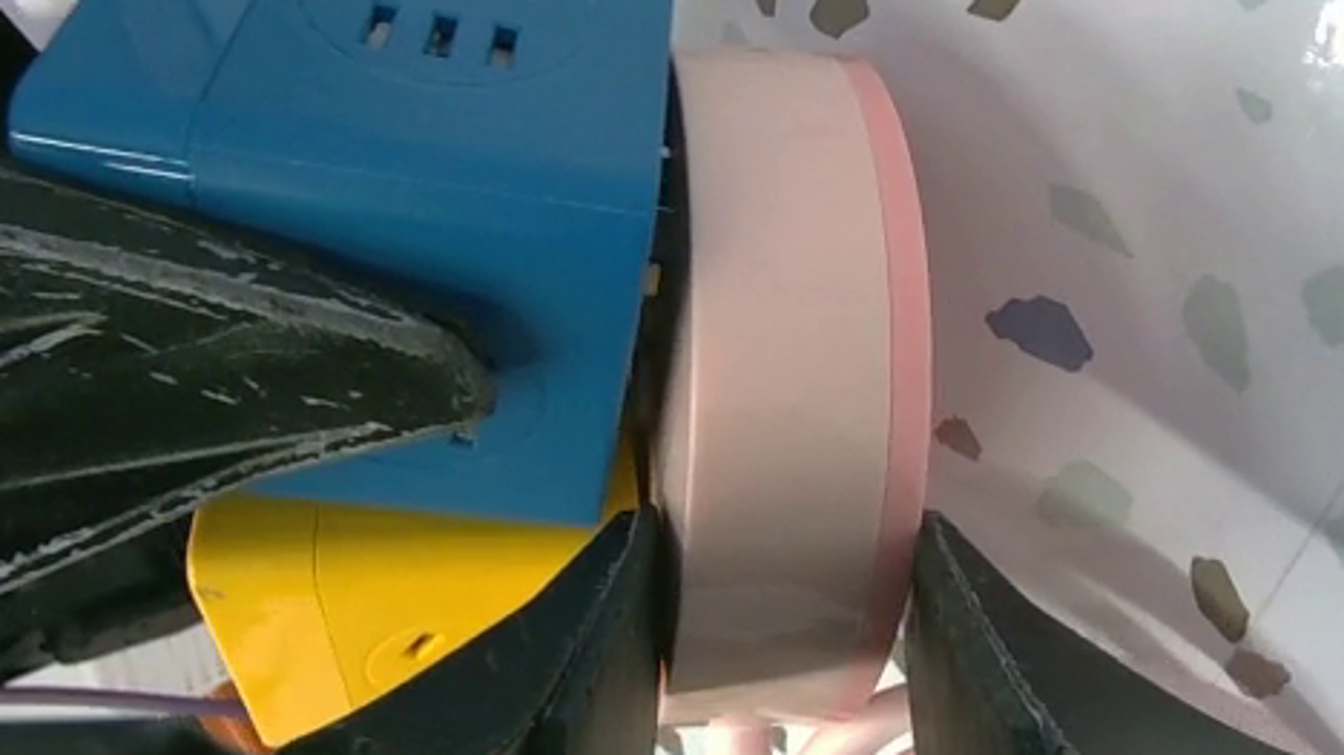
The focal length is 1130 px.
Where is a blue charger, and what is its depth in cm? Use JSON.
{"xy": [397, 70], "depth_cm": 11.1}
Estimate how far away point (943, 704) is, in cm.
10.9
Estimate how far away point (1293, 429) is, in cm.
14.8
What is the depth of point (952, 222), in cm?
18.0
